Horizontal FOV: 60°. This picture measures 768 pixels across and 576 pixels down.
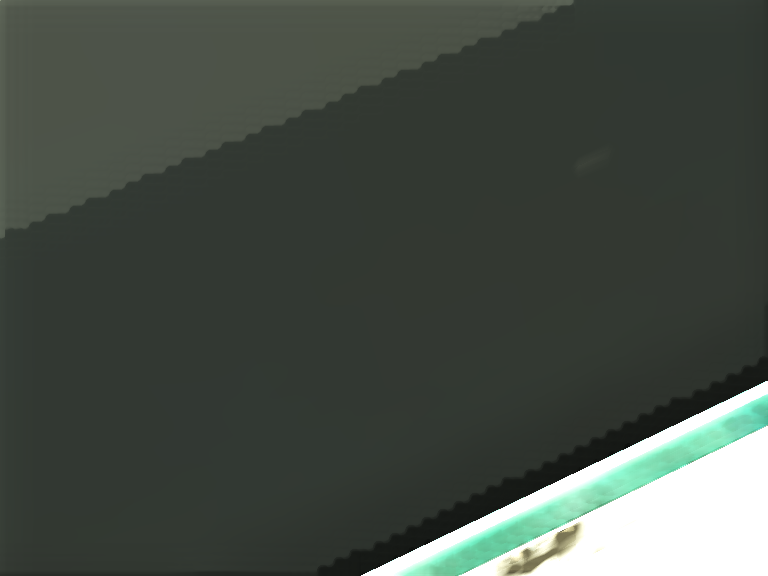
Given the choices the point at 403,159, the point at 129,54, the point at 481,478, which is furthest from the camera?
the point at 481,478

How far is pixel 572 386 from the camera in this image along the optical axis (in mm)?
139

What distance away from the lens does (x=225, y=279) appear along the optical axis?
8.9 centimetres

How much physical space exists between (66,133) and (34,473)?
0.06 meters

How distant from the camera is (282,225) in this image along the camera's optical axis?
0.283 ft

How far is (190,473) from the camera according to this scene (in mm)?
113

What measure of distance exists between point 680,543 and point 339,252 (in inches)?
36.22

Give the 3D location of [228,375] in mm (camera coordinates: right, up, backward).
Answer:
(-23, -13, -101)

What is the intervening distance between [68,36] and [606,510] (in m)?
0.16

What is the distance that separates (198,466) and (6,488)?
2.8 cm

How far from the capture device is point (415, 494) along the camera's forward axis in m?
0.14

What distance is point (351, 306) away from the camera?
101 mm

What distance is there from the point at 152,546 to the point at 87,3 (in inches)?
3.80

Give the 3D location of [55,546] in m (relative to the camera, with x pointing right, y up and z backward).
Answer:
(-0.055, -0.043, -0.113)

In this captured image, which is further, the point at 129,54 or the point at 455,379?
the point at 455,379

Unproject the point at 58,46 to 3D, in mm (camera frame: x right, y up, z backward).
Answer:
(-31, 23, -64)

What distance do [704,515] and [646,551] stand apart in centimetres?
9.2

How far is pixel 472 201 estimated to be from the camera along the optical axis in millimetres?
95

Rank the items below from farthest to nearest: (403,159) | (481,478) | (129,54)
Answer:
(481,478)
(403,159)
(129,54)

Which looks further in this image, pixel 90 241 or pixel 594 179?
pixel 594 179

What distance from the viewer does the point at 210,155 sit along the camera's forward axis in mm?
76

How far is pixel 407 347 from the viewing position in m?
0.11

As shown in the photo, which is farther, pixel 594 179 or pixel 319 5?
pixel 594 179
